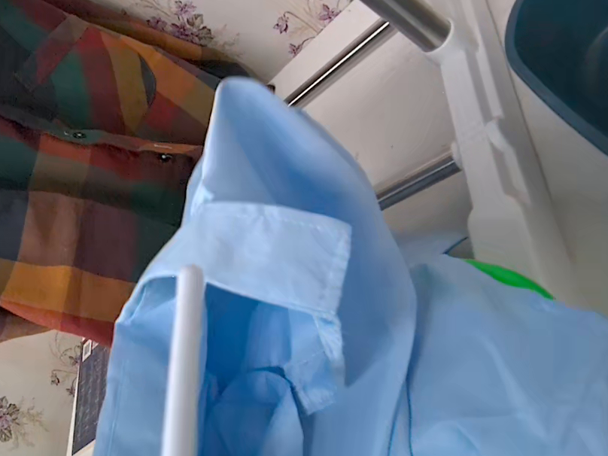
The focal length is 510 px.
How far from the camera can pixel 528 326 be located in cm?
22.9

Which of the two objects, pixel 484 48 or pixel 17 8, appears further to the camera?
pixel 17 8

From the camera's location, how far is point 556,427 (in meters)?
0.22

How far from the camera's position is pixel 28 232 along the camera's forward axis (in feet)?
1.18

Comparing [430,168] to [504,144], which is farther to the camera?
[430,168]

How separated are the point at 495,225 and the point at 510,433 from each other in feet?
0.47

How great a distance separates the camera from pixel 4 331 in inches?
13.31

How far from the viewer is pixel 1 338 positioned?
339 mm

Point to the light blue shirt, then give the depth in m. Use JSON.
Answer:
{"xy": [438, 406], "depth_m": 0.236}

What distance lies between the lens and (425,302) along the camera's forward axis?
261 mm

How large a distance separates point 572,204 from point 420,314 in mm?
149

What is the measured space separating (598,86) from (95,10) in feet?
1.53

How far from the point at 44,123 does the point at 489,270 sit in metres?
0.37

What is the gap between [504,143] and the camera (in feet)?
1.20

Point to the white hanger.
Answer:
(183, 375)

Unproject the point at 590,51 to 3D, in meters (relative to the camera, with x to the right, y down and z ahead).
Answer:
(0.164, -0.101, 0.379)

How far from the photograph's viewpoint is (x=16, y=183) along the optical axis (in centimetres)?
39.2

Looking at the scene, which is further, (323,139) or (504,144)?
(504,144)

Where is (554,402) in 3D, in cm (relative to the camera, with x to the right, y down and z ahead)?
(8.4, 5.9, 21.8)
